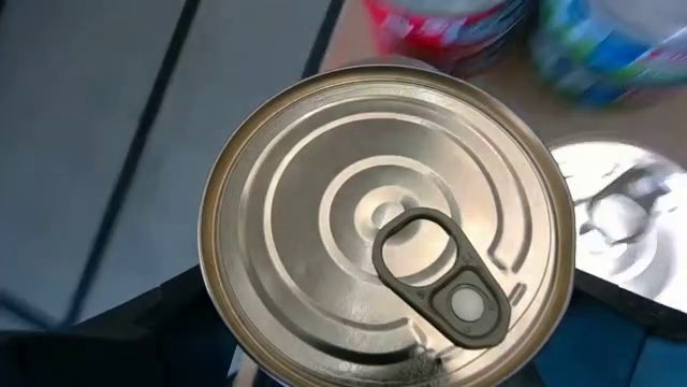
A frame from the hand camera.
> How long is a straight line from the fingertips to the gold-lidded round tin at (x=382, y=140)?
About 1.6 inches.
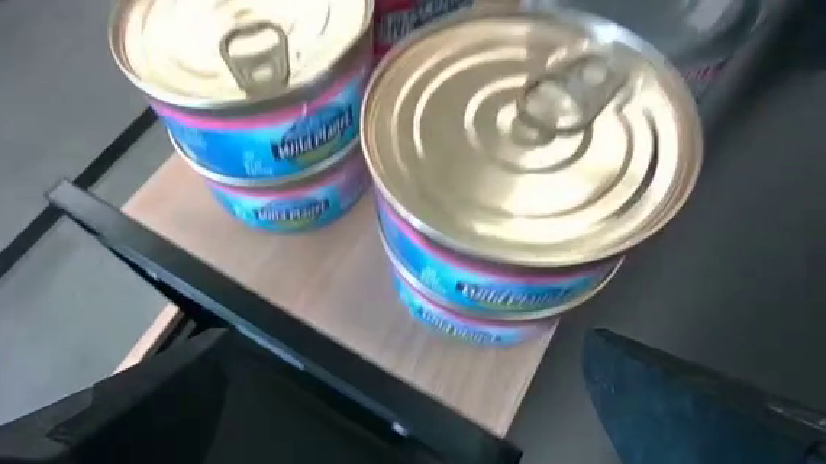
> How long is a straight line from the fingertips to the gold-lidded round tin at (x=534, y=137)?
About 2.6 inches.
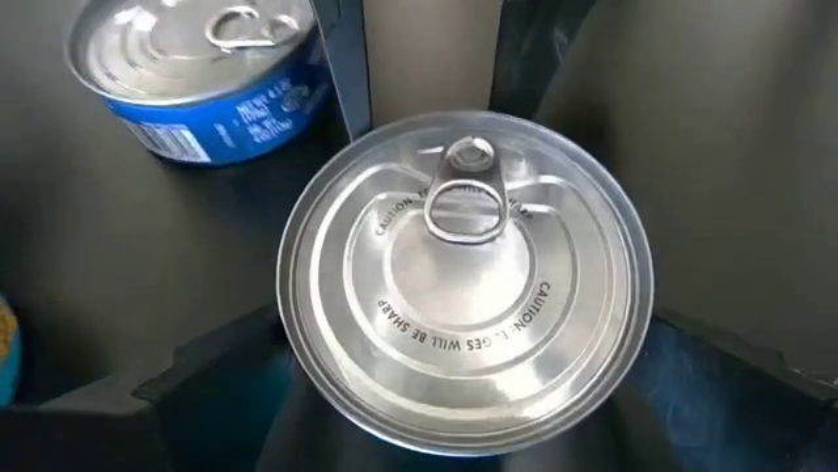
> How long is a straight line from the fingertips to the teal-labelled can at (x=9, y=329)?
About 5.0 inches.
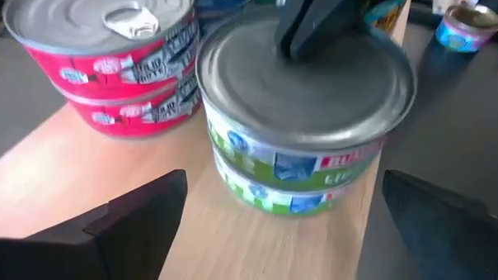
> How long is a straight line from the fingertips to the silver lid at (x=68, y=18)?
About 5.2 inches.
